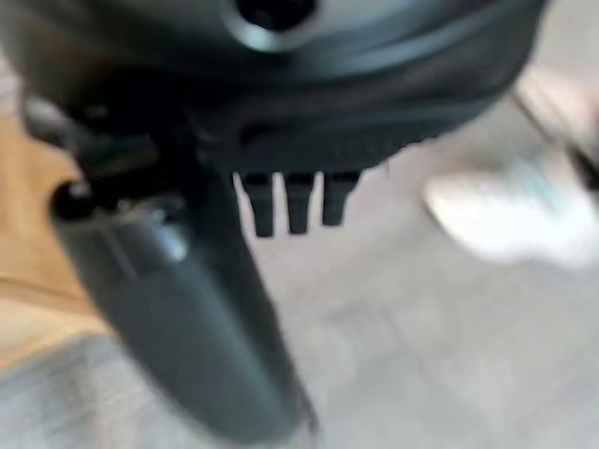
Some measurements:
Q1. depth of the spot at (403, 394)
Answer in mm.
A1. about 492 mm

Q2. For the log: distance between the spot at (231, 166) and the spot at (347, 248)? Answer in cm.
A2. about 54 cm

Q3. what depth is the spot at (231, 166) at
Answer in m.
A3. about 0.07 m

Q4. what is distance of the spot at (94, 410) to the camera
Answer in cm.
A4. about 54 cm

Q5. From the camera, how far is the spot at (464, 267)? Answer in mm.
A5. about 551 mm

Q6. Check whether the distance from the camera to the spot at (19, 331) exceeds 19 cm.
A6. yes

